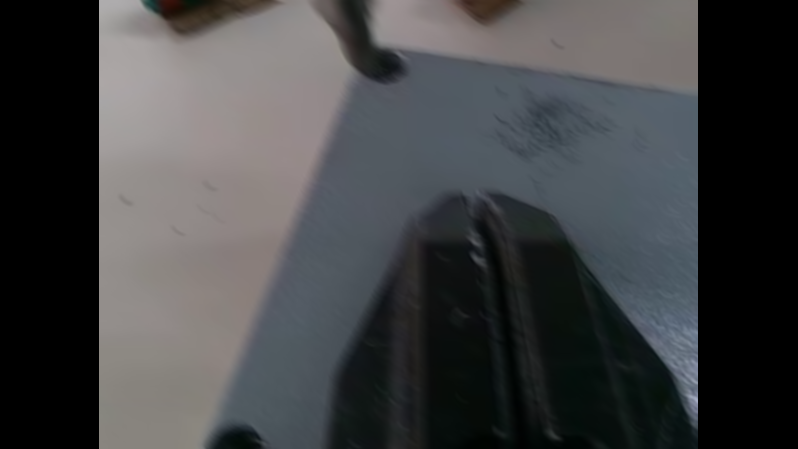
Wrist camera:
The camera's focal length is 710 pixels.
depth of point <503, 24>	20.6 centimetres
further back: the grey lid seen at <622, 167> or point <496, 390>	the grey lid seen at <622, 167>
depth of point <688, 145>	10.9 centimetres
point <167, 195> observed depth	18.4 centimetres
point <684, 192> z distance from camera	10.5 centimetres
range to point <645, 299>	9.7 centimetres
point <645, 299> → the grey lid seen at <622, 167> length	2.2 centimetres
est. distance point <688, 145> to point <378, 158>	4.9 centimetres
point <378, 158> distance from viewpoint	11.2 centimetres
